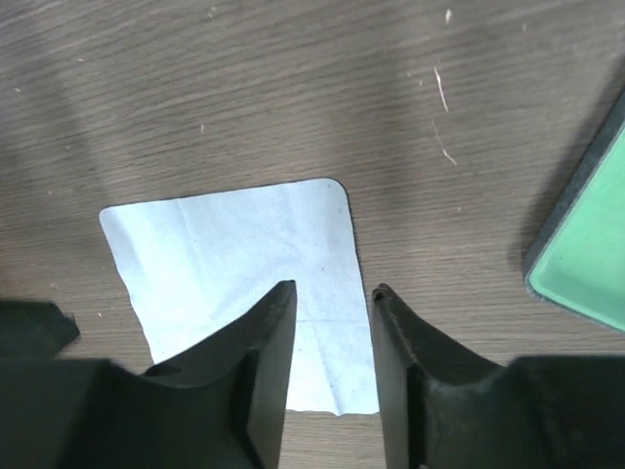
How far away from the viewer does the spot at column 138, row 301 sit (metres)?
0.251m.

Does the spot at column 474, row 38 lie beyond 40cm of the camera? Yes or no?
No.

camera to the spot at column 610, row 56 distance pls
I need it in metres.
0.137m.

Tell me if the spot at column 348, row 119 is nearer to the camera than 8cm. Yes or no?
No.

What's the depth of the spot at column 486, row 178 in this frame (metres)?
0.165m.

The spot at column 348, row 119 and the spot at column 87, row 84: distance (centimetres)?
12.7cm.

